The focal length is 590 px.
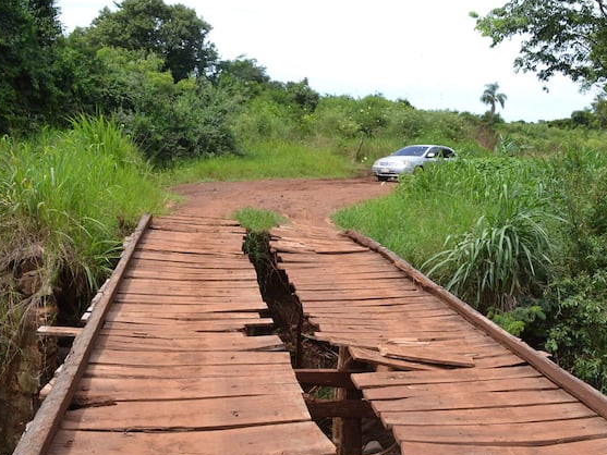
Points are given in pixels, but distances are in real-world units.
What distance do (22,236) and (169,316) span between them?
2.46 m

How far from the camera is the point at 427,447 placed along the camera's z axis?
3.09 meters

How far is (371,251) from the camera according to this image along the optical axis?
7.97 m

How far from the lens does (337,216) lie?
1058 centimetres

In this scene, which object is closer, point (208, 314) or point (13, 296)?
point (208, 314)

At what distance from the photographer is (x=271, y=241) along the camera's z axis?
8.23 metres

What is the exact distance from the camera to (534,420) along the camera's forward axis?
3.47 meters

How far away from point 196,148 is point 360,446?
12.5 metres

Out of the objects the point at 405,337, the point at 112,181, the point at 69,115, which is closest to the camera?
the point at 405,337

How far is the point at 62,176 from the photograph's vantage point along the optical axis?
6.92 metres

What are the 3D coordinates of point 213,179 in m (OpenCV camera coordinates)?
(-2.26, -1.21, 14.81)

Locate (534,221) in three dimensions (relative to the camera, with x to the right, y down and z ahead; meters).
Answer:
(2.95, -0.08, 7.60)

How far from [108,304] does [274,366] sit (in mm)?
1614

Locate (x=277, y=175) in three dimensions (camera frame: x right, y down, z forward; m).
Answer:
(-0.75, -1.48, 16.97)

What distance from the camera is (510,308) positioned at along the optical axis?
698cm

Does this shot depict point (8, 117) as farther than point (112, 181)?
Yes

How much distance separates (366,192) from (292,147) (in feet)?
24.4

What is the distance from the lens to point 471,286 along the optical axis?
717 centimetres

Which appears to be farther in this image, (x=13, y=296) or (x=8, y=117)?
(x=8, y=117)

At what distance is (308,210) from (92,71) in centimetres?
788

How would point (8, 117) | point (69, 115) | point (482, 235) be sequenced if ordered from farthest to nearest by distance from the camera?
point (69, 115) → point (8, 117) → point (482, 235)

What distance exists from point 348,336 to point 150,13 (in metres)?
27.5

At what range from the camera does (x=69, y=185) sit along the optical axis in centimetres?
689
